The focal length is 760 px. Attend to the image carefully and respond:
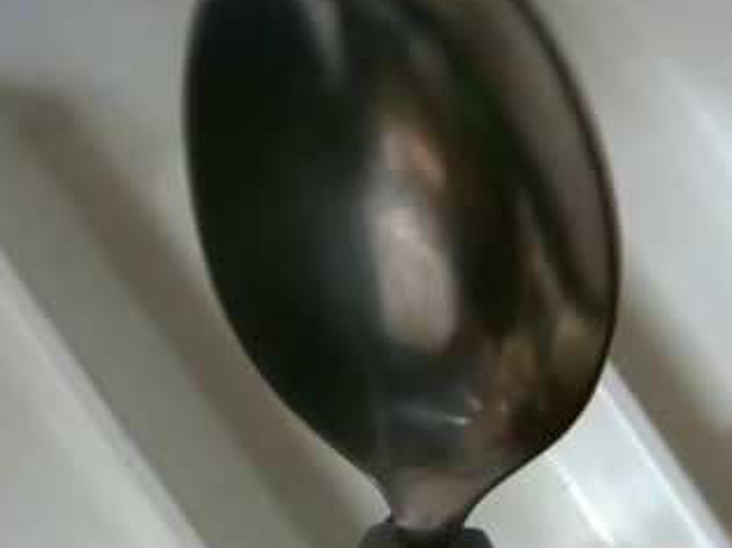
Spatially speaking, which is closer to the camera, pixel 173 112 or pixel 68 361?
pixel 68 361

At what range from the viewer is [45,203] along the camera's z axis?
0.22 metres

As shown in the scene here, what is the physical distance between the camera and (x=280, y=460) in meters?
0.23

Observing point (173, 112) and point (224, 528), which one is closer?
point (224, 528)

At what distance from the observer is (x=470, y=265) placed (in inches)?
3.43

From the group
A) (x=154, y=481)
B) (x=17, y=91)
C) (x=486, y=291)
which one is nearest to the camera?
(x=486, y=291)

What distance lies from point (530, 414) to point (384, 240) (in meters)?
0.03

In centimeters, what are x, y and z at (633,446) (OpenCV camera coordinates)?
(7.2, 4.7, 19.8)

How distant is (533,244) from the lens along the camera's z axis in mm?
85

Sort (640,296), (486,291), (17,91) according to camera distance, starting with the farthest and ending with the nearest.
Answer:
(640,296), (17,91), (486,291)

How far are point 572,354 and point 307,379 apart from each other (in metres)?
0.03

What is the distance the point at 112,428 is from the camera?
0.18 metres

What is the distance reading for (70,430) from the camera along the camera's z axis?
0.741ft

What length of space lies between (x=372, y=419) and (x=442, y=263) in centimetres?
2.1

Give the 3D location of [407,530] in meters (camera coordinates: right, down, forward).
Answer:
(0.005, 0.031, 0.090)

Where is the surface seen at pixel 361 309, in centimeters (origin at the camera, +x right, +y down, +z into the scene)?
(0.0, 0.4, 9.1)

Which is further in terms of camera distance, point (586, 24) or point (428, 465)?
point (586, 24)

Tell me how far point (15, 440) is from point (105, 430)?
0.196ft

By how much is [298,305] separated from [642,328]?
17.4 cm

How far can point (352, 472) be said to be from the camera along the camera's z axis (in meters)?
0.23

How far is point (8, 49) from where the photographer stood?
0.20m

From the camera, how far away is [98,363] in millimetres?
193

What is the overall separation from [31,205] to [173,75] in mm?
56
